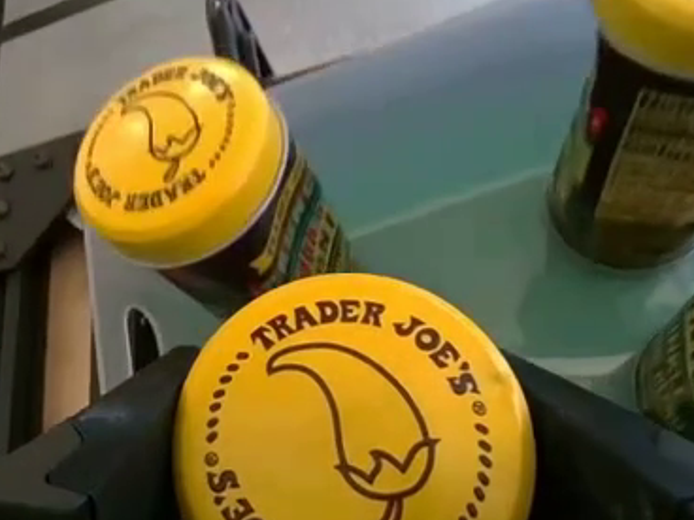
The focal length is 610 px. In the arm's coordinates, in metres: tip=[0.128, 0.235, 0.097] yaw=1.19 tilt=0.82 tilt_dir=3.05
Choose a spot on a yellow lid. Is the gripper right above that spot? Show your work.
Yellow lid: at (357, 443)
Going straight down, the gripper lands at: (324, 378)
Error right in the image ≈ 0.009 m
Error up in the image ≈ -0.016 m
Image right, in the arm's axes = (cos(yaw), sin(yaw)) = (cos(1.19), sin(1.19)) = (0.372, 0.928)
Image up, in the arm's axes = (-sin(yaw), cos(yaw)) = (-0.928, 0.372)
Move = error right * image right + error up * image up = 0.009 * (0.372, 0.928) + (-0.016) * (-0.928, 0.372) = (0.018, 0.002) m
Goal = tip + move = (0.128, 0.235) + (0.018, 0.002) = (0.146, 0.237) m
Distance to move = sqrt(0.018^2 + 0.002^2) = 0.018 m
Lined up (within 0.02 m)? 0.018 < 0.02, so yes
